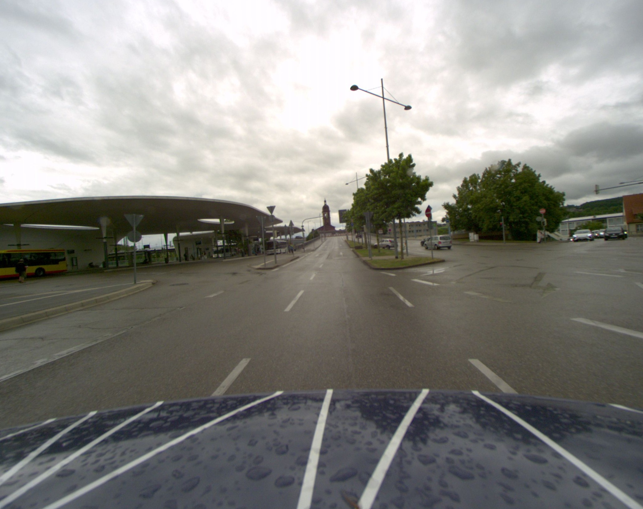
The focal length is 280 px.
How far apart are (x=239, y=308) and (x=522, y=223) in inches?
1700

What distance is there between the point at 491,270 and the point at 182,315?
12.4m

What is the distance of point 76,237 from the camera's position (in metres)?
53.5

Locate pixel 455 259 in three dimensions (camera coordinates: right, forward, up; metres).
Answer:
(9.26, 19.13, -0.36)

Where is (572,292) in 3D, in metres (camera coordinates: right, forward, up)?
(6.93, 7.59, -1.03)

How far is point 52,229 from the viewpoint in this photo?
4729 cm

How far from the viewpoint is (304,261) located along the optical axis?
85.0ft

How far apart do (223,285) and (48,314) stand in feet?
20.2

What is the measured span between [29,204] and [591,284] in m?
43.0

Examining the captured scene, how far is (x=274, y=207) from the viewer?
80.5 feet

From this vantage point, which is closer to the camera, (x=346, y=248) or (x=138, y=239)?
(x=138, y=239)

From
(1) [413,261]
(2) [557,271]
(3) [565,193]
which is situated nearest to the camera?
(2) [557,271]

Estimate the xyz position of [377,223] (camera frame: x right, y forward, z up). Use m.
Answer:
(6.09, 29.89, 3.25)

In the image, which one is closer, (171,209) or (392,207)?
(392,207)

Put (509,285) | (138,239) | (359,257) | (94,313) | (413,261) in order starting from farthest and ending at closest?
(359,257), (413,261), (138,239), (509,285), (94,313)

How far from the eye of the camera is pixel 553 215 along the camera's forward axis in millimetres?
46410

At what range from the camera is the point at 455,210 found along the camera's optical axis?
47622mm

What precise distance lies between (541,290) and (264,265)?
62.9 ft

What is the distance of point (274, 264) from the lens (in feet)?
80.7

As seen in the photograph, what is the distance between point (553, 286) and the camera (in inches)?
334

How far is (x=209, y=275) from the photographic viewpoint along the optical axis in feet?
61.1

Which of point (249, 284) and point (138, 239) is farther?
point (138, 239)

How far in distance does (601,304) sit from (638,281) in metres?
4.13
